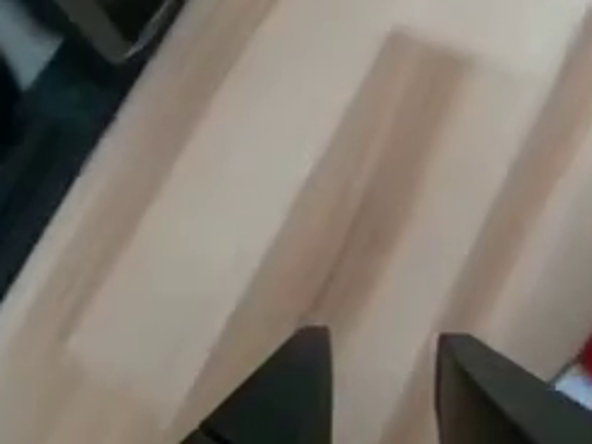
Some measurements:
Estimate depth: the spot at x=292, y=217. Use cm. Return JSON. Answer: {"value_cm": 19.4}
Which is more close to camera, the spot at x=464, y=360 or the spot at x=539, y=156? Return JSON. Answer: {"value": "spot at x=464, y=360"}
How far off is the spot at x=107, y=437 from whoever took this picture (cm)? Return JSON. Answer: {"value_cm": 18.6}
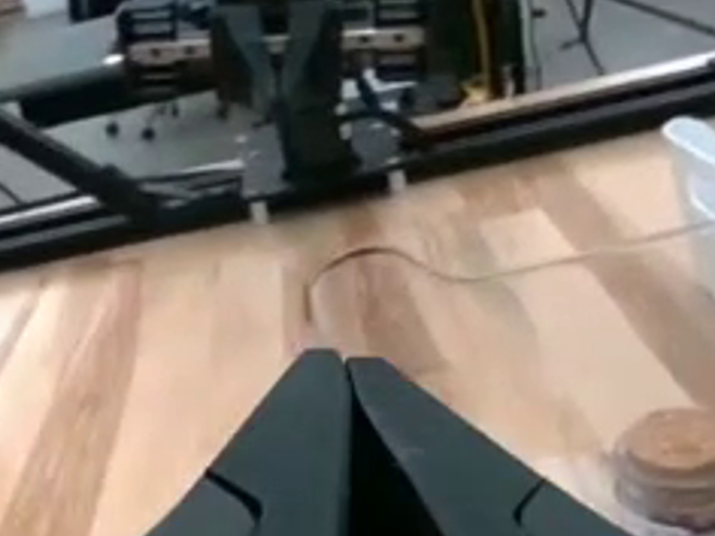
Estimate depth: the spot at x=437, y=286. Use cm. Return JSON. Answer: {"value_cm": 58.8}
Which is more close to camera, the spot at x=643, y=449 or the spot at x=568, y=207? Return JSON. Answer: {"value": "spot at x=643, y=449"}
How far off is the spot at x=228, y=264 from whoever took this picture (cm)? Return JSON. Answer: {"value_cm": 68.0}
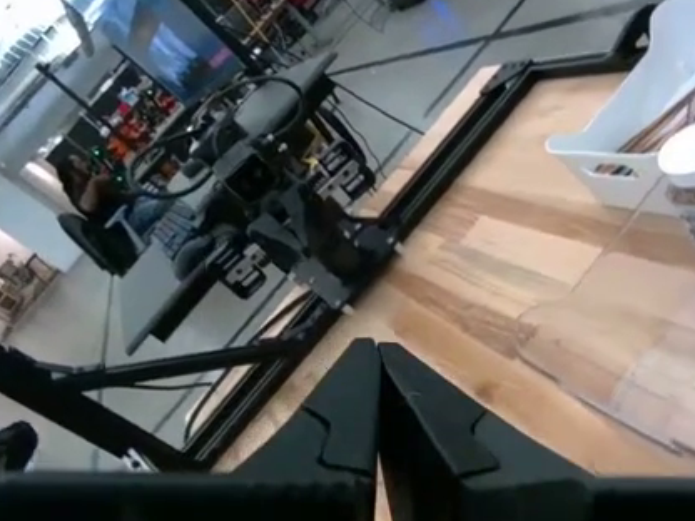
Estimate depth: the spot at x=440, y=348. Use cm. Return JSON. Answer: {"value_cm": 56.4}
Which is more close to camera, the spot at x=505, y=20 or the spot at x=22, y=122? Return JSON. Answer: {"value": "spot at x=505, y=20"}
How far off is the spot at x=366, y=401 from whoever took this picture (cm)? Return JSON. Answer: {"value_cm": 7.7}
